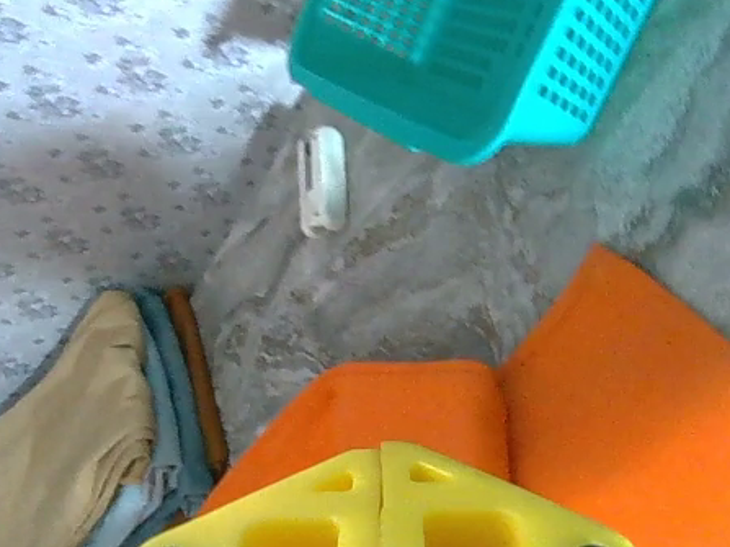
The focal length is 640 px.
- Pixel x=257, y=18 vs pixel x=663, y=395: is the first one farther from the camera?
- Yes
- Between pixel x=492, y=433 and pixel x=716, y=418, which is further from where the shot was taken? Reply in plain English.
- Farther: pixel x=492, y=433
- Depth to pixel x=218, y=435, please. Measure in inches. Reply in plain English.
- Pixel x=218, y=435 sits about 27.4 inches away.
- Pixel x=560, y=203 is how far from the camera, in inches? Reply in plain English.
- That's 15.8 inches.
